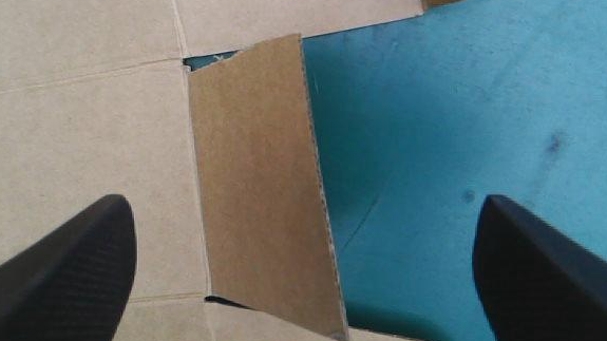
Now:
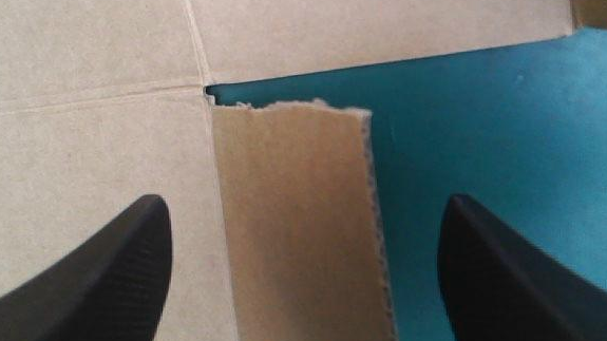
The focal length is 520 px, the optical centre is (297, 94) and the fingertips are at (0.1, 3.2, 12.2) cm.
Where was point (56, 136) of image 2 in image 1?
[59, 105]
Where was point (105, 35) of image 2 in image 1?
[106, 24]
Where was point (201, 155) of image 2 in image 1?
[178, 109]
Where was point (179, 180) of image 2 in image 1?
[161, 129]
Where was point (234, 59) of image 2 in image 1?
[206, 38]
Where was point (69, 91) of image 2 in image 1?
[72, 69]
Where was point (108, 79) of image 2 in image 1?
[106, 58]
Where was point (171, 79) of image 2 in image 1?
[157, 55]
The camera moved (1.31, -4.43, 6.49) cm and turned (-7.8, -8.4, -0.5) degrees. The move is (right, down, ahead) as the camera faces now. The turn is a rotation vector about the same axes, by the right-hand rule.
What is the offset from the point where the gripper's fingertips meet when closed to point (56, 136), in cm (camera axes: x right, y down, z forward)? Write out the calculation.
In image 1: (59, 105)
Lens distortion: small
Corrected for the turn = (59, 105) rotated by (7.8, 8.4, 0.5) degrees = (145, 33)
Shift in y = 33 - 136 = -103 px
Pixels from centre = 33 - 94 = -61 px
Depth = (focal length · move down - pixels from centre · move ahead) / shift = (520 · (-4.43) - (-61) · 6.49) / (-103) = (-2303.6 - (-395.89)) / (-103) = -1907.71 / (-103) = 18.5 cm
Right of the camera = (x - centre x) · depth / focal length = (56 - 297) · 18.5 / 520 = -8.6 cm
Down from the camera = (y - centre y) · depth / focal length = (136 - 94) · 18.5 / 520 = 1.5 cm
Offset = (right, down, depth) - fingertips = (-8.6, 1.5, 18.5) - (0.1, 3.2, 12.2) = (-8.7, -1.7, 6.3) cm
Would the fingertips close on that exact spot? no
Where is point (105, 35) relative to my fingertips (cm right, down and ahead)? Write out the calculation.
In image 1: (106, 24)
Lens distortion: small
Corrected for the turn = (106, 24) rotated by (7.8, 8.4, 0.5) degrees = (186, -47)
Shift in y = -47 - 35 = -82 px
Pixels from centre = -47 - 94 = -141 px
Depth = (focal length · move down - pixels from centre · move ahead) / shift = (520 · (-4.43) - (-141) · 6.49) / (-82) = (-2303.6 - (-915.09)) / (-82) = -1388.51 / (-82) = 16.9 cm
Right of the camera = (x - centre x) · depth / focal length = (105 - 297) · 16.9 / 520 = -6.2 cm
Down from the camera = (y - centre y) · depth / focal length = (35 - 94) · 16.9 / 520 = -1.9 cm
Offset = (right, down, depth) - fingertips = (-6.2, -1.9, 16.9) - (0.1, 3.2, 12.2) = (-6.3, -5.1, 4.7) cm
Would the fingertips close on that exact spot? no
